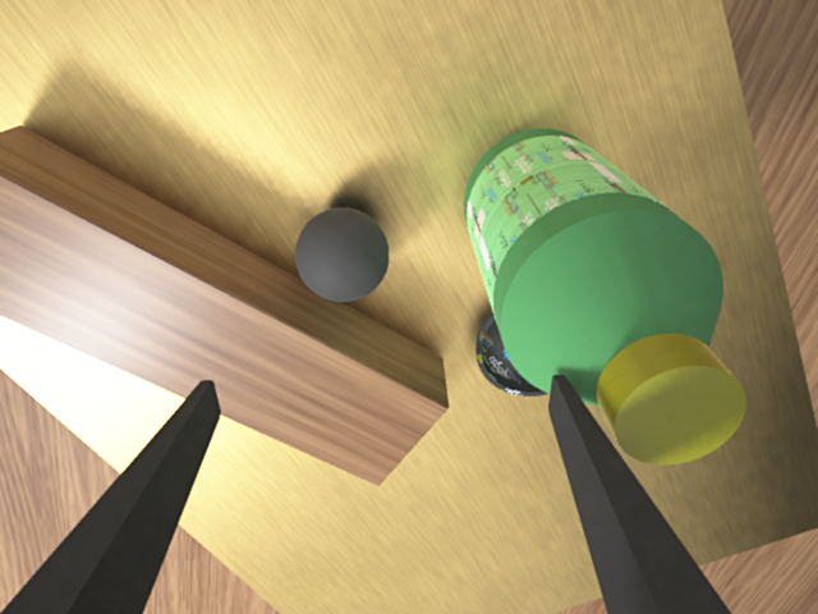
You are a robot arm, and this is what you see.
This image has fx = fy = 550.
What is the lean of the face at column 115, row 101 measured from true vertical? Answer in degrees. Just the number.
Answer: 90
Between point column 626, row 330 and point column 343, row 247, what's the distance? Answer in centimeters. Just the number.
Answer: 12.7
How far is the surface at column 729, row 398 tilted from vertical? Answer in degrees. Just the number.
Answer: 90
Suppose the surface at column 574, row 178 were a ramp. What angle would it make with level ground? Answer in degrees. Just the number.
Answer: 90
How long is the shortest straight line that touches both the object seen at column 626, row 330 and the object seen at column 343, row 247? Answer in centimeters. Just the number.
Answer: 3.7
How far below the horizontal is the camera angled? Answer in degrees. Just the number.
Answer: 60
